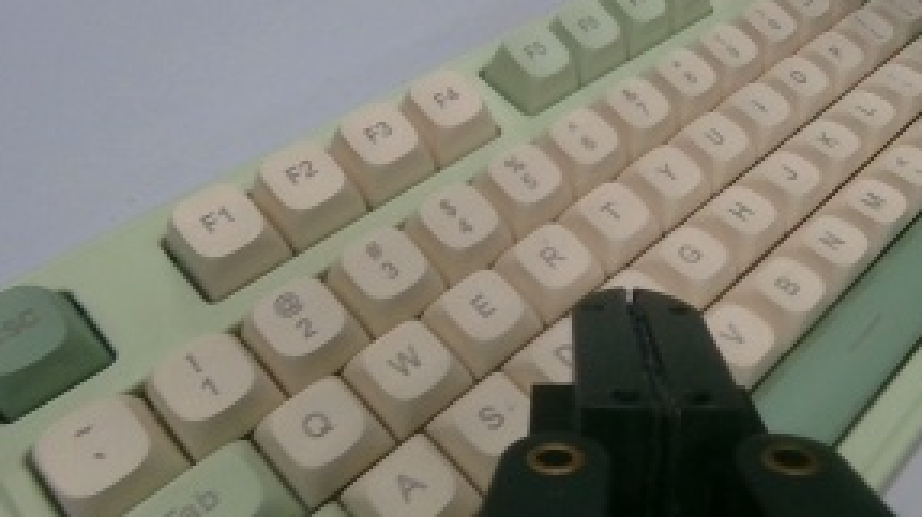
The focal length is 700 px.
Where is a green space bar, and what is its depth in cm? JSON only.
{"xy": [827, 380], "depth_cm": 13.8}
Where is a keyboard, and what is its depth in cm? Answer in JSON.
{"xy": [785, 139], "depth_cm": 18.2}
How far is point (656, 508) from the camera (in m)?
0.075
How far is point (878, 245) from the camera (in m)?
0.162
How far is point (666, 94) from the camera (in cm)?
17.8
